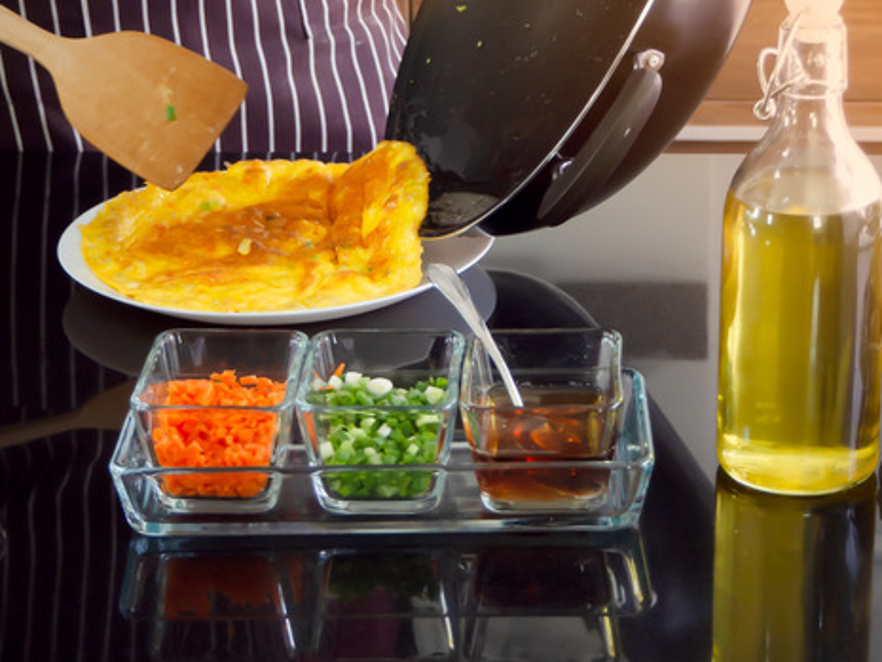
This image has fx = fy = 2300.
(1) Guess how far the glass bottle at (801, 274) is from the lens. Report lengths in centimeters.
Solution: approx. 111.8 cm
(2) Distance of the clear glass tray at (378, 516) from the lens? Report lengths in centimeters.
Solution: approx. 112.1 cm
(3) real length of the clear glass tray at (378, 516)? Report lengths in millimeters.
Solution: approx. 256 mm
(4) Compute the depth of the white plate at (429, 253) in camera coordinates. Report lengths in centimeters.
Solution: approx. 145.0 cm
